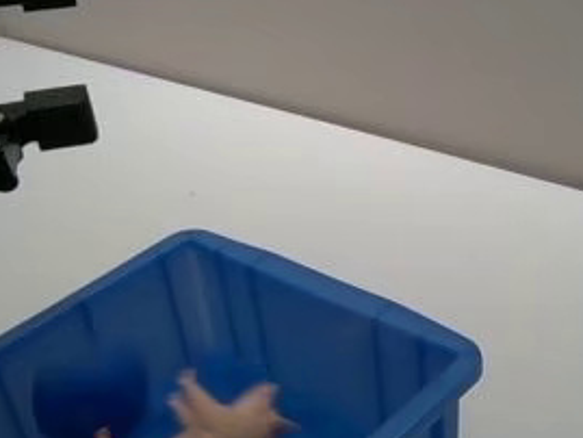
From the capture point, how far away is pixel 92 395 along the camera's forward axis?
0.405 metres

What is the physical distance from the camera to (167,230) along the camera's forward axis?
0.579m

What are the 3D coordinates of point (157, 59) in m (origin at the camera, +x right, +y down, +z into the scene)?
(-0.123, -0.147, 0.825)

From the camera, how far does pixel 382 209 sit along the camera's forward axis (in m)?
0.575

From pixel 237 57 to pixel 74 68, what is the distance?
0.198 meters

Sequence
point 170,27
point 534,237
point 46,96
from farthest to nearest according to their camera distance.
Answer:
point 170,27, point 534,237, point 46,96

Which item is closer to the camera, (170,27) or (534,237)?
(534,237)

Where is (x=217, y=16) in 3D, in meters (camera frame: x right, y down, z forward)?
(-0.060, -0.169, 0.744)

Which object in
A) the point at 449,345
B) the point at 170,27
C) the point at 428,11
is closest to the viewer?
the point at 449,345

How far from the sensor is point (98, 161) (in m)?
0.680

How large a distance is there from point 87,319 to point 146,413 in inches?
2.33

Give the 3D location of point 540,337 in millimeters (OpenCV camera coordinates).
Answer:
(133, 63, 442)

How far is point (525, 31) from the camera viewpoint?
552 millimetres

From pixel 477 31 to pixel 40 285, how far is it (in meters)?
0.328

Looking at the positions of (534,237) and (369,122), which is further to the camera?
(369,122)

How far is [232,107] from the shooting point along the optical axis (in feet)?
2.453

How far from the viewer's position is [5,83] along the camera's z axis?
0.847 meters

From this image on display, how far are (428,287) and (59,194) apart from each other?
294 mm

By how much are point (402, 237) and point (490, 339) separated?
116mm

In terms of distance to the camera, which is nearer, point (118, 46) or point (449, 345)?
point (449, 345)

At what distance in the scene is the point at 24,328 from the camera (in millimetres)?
376

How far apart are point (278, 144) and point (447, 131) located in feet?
0.435

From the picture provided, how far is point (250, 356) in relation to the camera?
437mm
